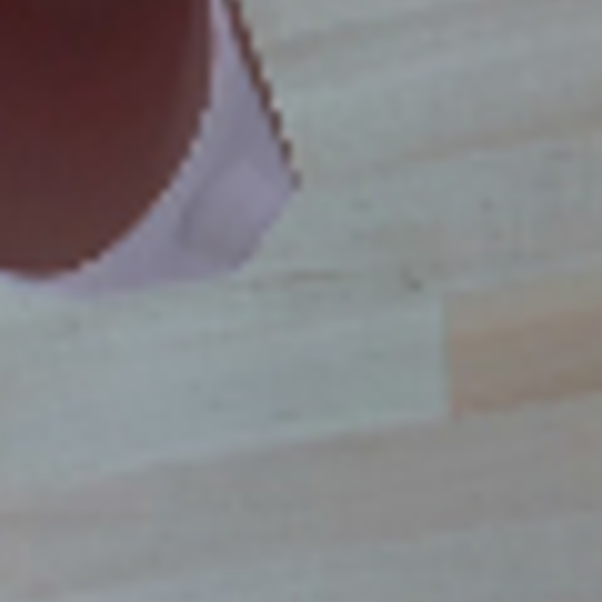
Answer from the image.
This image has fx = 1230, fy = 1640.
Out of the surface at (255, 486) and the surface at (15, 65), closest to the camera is the surface at (15, 65).
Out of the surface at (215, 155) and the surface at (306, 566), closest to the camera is the surface at (215, 155).
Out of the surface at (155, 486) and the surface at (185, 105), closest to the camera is the surface at (185, 105).
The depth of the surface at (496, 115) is 368 millimetres.
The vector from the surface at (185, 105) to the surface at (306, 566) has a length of 180 millimetres.
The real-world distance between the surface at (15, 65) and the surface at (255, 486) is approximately 148 millimetres.
